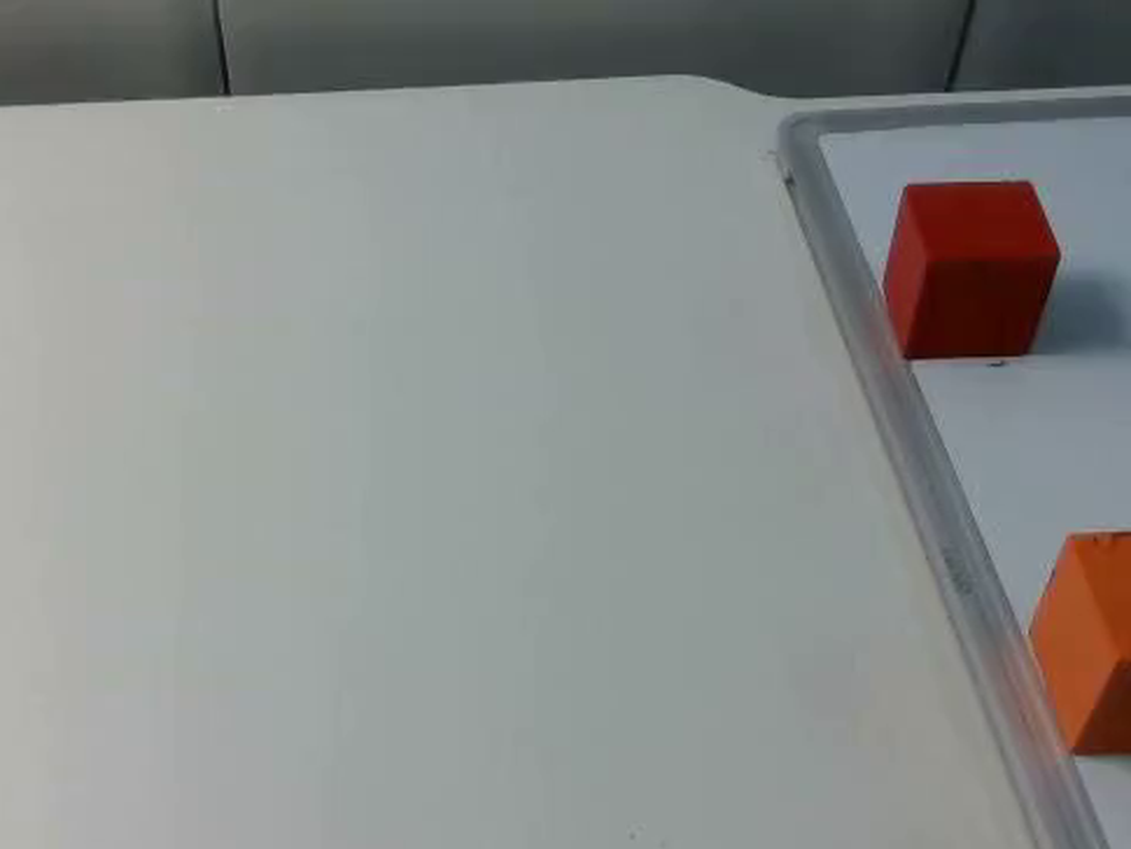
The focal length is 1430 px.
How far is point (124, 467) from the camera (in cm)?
56.5
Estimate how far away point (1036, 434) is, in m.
0.546
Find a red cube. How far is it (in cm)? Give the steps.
Position in the image: (968, 267)
Endpoints: (973, 183), (973, 358)
Apparent size = 358 - 183 = 175 px
Real size ≈ 6.8 cm
Distance from the camera = focal length × real size / apparent size = 1430 × 6.8 / 175 = 55.6 cm
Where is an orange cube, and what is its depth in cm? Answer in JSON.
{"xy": [1090, 642], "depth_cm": 42.9}
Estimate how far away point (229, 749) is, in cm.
47.3
